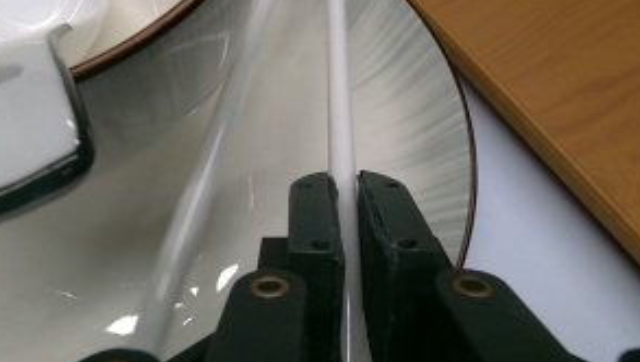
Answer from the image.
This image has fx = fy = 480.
### Which is farther away in this picture, the surface at (396, 236) or the surface at (553, 286)?
The surface at (553, 286).

### distance from camera to the surface at (512, 214)? Roughly is fine.
147 mm.

### Could you tell me how far apart the surface at (271, 334) and the surface at (306, 256) really are? Roughly is fine.
18 mm.

